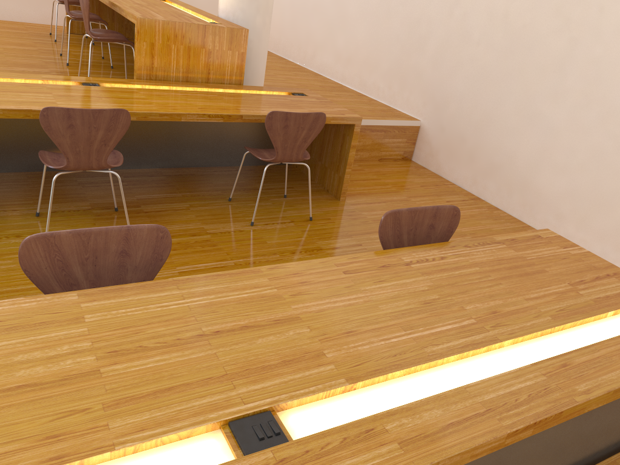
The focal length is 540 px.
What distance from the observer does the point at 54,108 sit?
2353 mm

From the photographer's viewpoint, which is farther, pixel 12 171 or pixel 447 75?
pixel 447 75

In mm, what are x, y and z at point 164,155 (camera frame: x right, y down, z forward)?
(-1018, -542, 3770)

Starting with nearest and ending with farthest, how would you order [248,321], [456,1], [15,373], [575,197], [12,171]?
[15,373] < [248,321] < [12,171] < [575,197] < [456,1]

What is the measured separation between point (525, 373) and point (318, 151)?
286 cm

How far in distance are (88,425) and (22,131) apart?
282 centimetres

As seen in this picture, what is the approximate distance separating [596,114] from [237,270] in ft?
9.69

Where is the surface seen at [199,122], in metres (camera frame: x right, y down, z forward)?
(-0.78, -0.77, 3.78)

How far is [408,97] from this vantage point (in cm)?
497

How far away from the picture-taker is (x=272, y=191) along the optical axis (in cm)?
375

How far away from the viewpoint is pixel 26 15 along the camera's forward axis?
20.1 ft

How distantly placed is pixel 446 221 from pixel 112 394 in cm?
140

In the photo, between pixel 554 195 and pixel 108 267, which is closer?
pixel 108 267

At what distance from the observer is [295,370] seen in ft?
3.92

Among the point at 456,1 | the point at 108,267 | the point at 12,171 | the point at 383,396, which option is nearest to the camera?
the point at 383,396

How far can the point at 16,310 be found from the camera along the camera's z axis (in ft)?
4.02

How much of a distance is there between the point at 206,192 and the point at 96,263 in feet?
6.91

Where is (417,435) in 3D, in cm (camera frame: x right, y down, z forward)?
(22, 41, 108)

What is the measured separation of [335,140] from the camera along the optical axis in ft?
12.4

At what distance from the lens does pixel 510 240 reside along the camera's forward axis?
207 centimetres

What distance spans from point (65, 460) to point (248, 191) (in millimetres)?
2864

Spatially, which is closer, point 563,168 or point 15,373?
point 15,373

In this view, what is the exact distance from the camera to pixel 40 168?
3.41 metres
